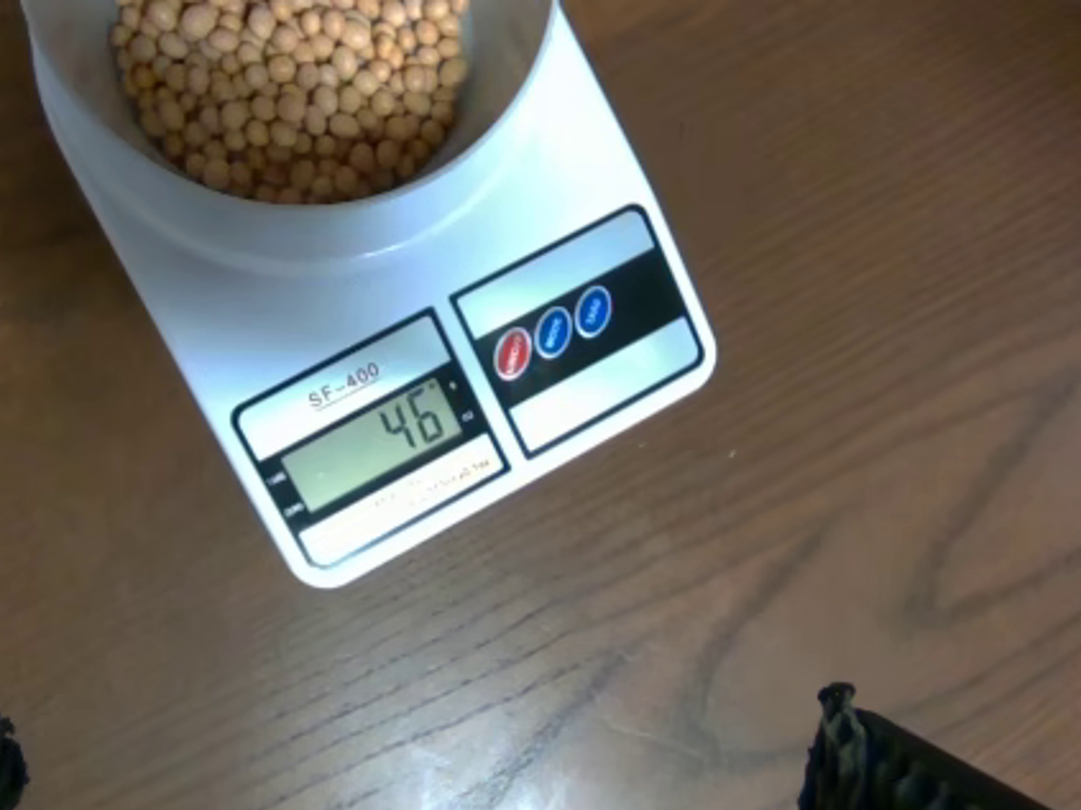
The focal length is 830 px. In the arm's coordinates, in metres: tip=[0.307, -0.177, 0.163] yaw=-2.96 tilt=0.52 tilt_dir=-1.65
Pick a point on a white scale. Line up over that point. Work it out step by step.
White scale: pixel (430, 333)
Spot straight below the gripper: (336, 588)
Gap right in the image ≈ 0.025 m
Gap up in the image ≈ 0.078 m
Image right, in the arm's axes = (cos(yaw), sin(yaw)) = (cos(-2.96), sin(-2.96)) = (-0.984, -0.181)
Image up, in the arm's axes = (-sin(yaw), cos(yaw)) = (0.181, -0.984)
Move = gap right × image right + gap up × image up = 0.025 × (-0.984, -0.181) + 0.078 × (0.181, -0.984) = (-0.010, -0.081) m
Target = tip + move = (0.307, -0.177) + (-0.010, -0.081) = (0.297, -0.258) m
Distance to move = √((-0.010)² + (-0.081)²) = 0.082 m
Already lined up (within 0.02 m)? 0.082 ≥ 0.02, so no
